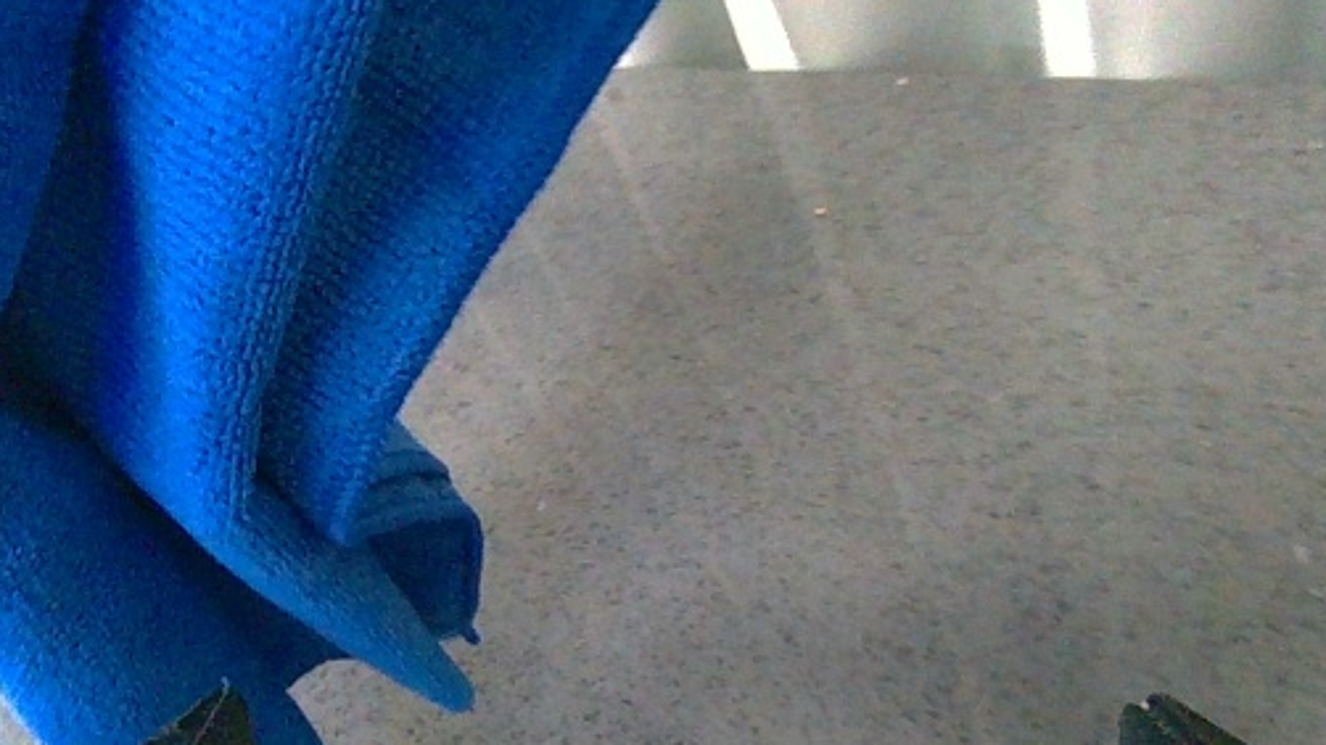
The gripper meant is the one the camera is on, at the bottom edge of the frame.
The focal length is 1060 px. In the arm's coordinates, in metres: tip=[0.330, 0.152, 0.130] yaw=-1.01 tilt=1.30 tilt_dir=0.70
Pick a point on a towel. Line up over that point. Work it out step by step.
Towel: pixel (133, 239)
Where the gripper would land: below the picture
Offset right in the picture ≈ -0.045 m
Offset up in the picture ≈ 0.049 m
Picture right, in the arm's axes = (cos(yaw), sin(yaw)) = (cos(-1.01), sin(-1.01)) = (0.532, -0.847)
Picture up, in the arm's axes = (-sin(yaw), cos(yaw)) = (0.847, 0.532)
Move = offset right × picture right + offset up × picture up = -0.045 × (0.532, -0.847) + 0.049 × (0.847, 0.532) = (0.018, 0.064) m
Target = tip + move = (0.330, 0.152) + (0.018, 0.064) = (0.348, 0.216) m
Distance to move = √(0.018² + 0.064²) = 0.066 m
Already lined up (within 0.02 m)? 0.066 ≥ 0.02, so no
